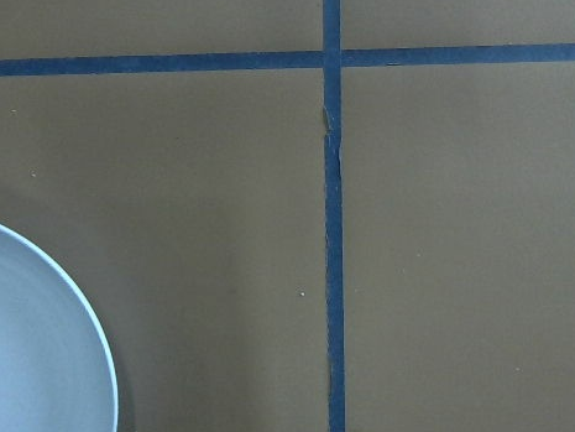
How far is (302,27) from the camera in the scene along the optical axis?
33.2cm

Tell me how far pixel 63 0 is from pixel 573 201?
0.325 m

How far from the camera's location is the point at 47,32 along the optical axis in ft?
1.110

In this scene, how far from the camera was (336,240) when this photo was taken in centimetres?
34.5

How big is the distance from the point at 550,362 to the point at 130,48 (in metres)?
0.314

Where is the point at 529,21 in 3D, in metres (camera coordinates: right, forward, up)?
(0.141, 0.326, 0.113)

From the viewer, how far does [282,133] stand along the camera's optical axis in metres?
0.339

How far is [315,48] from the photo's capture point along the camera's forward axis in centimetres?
33.3

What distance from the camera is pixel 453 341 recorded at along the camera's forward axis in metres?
0.348

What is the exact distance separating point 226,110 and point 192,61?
0.036 m

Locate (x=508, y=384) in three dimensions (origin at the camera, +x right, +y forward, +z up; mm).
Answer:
(134, 349, -101)

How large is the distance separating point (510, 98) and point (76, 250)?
276 millimetres

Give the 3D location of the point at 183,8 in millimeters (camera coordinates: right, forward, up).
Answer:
(-61, 333, 123)

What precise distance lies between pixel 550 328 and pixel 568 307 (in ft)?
0.053

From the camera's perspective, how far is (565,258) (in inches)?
13.37

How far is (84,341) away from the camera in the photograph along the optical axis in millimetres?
344

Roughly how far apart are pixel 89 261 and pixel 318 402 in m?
0.164

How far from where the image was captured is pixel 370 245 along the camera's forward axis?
344mm
